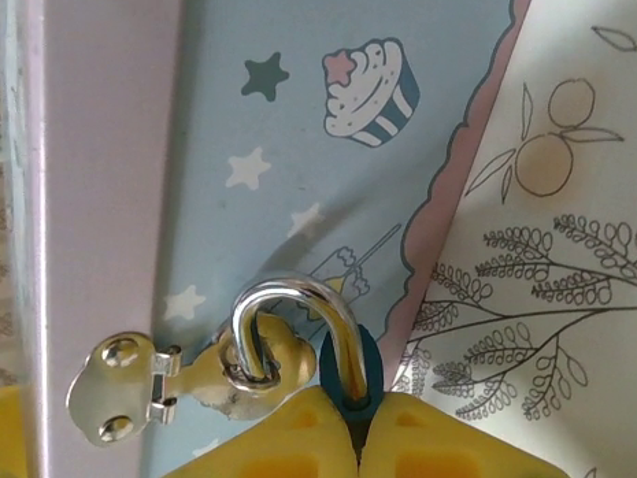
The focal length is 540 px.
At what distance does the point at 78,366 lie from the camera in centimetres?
8.4

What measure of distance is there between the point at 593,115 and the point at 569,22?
0.016 metres

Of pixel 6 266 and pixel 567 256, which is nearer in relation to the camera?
pixel 567 256

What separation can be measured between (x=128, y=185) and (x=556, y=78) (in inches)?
2.68

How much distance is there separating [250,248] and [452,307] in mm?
47

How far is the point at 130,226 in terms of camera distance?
0.245 feet

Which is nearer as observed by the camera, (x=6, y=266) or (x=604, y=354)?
(x=604, y=354)

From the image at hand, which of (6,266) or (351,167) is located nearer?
(351,167)

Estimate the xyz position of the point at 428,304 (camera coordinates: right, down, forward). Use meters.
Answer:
(0.024, 0.014, 0.117)

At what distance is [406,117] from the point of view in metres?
0.088

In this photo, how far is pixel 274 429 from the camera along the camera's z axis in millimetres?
79

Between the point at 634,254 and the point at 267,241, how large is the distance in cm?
5.6

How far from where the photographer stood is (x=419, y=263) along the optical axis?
0.363 ft

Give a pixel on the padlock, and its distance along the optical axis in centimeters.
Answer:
(351, 373), 9.0 centimeters

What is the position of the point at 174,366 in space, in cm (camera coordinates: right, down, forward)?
(-2.4, 2.1, 9.2)

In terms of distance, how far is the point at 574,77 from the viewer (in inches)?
3.21

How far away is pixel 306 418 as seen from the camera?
0.271 feet

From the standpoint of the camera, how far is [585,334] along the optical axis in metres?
0.084
